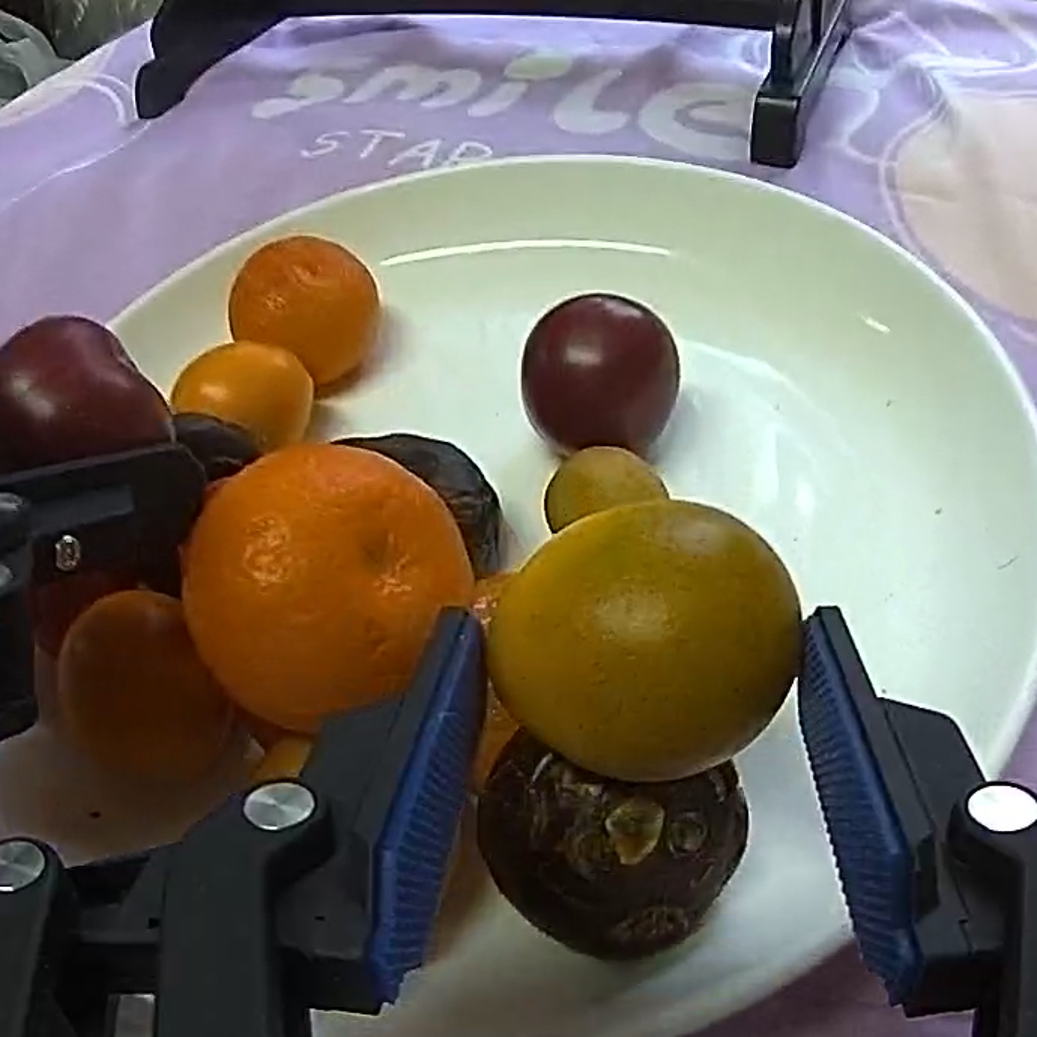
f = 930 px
### After swapping the positions of the yellow-green fruit located at (x=650, y=639) and the mandarin located at (x=323, y=565) in an editor, which side of the yellow-green fruit located at (x=650, y=639) is the mandarin located at (x=323, y=565) on, left or right?
Right.

### If a robot that mixes up left and right were told to grab the one on the right in this view, which of the mandarin located at (x=323, y=565) or the yellow-green fruit located at (x=650, y=639) would it grab?
The mandarin.

### Because of the white plate located at (x=849, y=415), which side of the frame is the safe lane, left or right?
Left.

